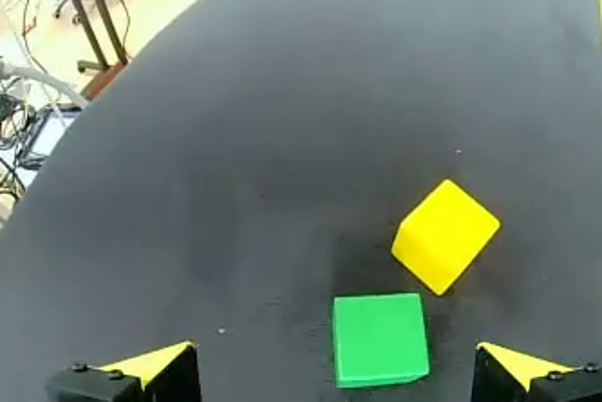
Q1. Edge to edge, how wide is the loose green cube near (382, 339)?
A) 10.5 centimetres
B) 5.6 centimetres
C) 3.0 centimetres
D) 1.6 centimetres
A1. C) 3.0 centimetres

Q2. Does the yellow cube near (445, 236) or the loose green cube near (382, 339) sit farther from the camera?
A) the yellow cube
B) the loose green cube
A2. A) the yellow cube

